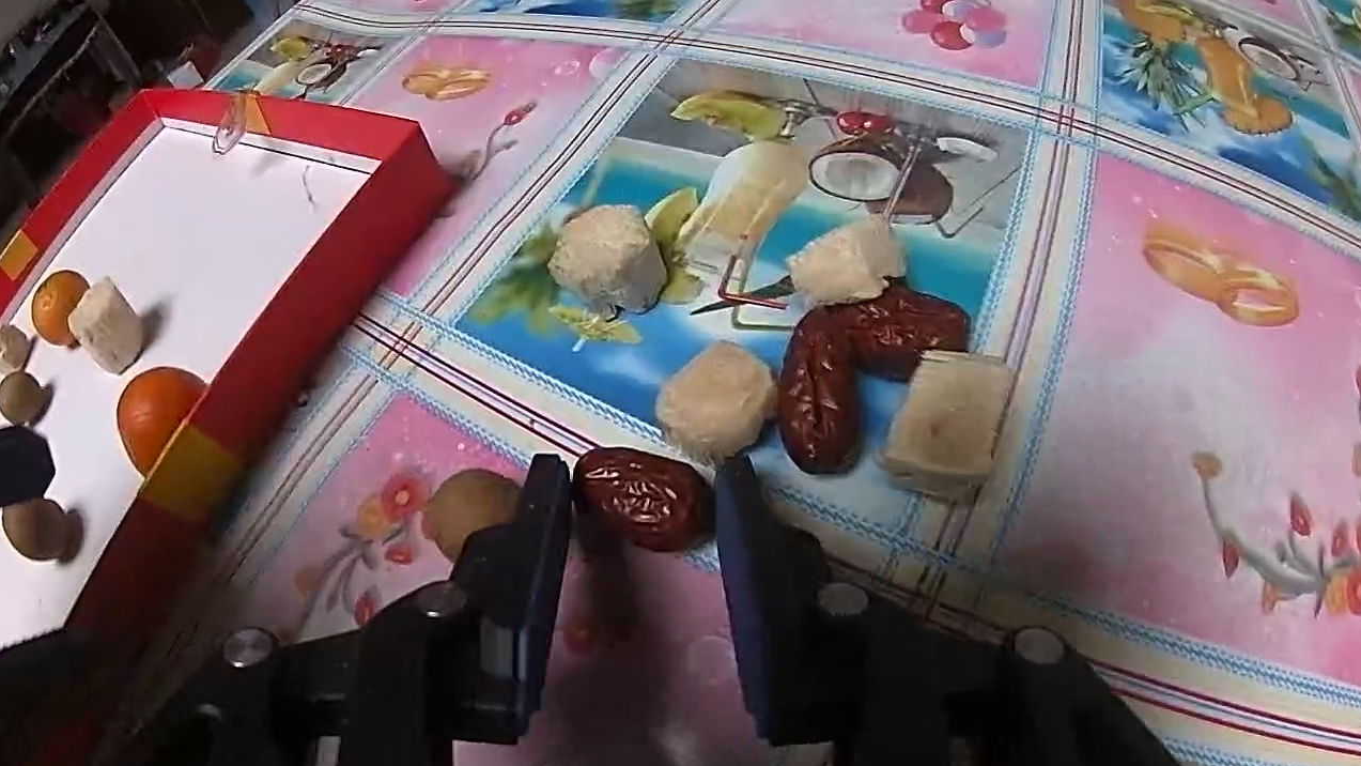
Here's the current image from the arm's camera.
Operator: Give me the width of the large beige chunk at pixel (711, 409), please.
(a) 24 millimeters (b) 50 millimeters
Robot: (a)
Operator: Along the viewing direction, how far away is the large beige chunk at pixel (711, 409)?
(a) 1315 millimeters (b) 601 millimeters (c) 275 millimeters (d) 126 millimeters
Robot: (d)
